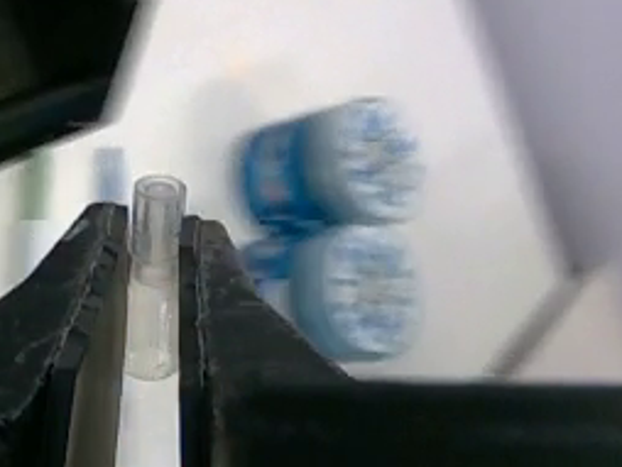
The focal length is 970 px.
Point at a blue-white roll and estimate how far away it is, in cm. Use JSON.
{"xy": [341, 165], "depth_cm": 44.9}
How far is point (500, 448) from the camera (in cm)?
3.3
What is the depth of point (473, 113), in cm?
69.6
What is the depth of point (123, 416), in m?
0.414
